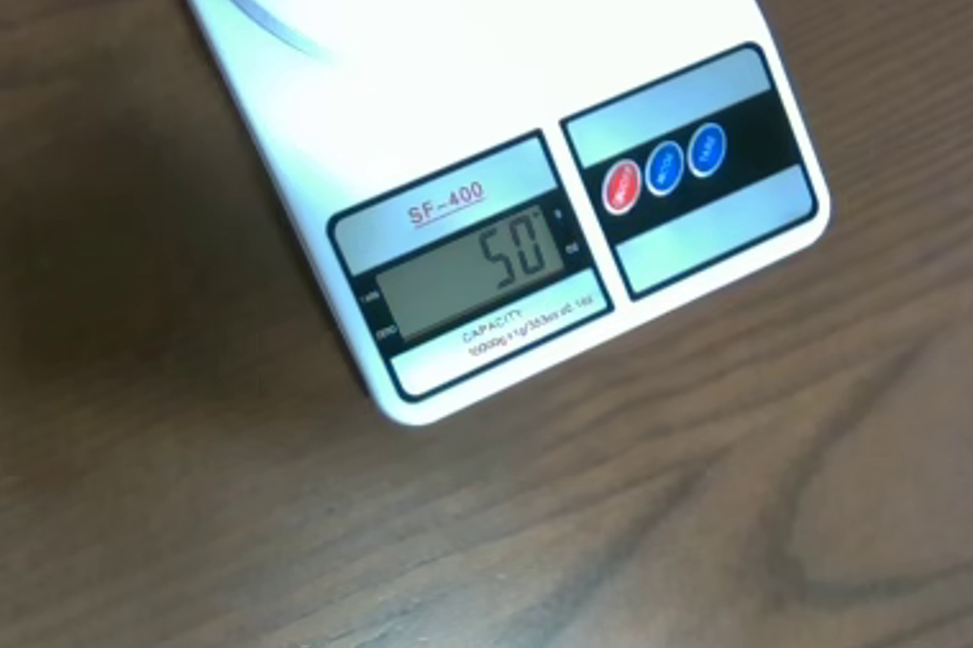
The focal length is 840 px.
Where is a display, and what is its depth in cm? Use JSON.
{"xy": [495, 262], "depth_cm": 23.1}
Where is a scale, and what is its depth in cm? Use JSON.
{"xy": [536, 142], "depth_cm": 23.2}
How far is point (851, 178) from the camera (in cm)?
26.7
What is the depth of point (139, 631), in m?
0.232
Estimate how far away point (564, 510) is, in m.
0.249
